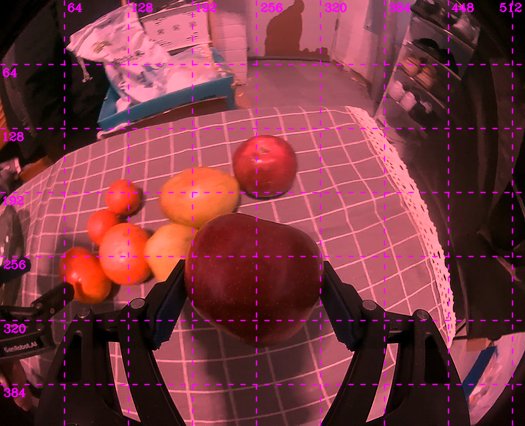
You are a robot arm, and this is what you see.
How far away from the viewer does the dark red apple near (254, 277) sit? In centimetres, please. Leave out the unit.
8
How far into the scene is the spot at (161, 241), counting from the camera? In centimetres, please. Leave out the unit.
15
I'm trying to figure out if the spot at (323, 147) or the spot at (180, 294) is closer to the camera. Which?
spot at (180, 294)
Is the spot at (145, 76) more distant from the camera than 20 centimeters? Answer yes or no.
Yes
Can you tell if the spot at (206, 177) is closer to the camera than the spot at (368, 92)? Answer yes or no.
Yes
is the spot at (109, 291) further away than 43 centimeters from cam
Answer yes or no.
No
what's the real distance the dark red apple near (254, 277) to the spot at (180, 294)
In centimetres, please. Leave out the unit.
4
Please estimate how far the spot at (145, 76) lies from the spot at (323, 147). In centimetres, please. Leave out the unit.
46
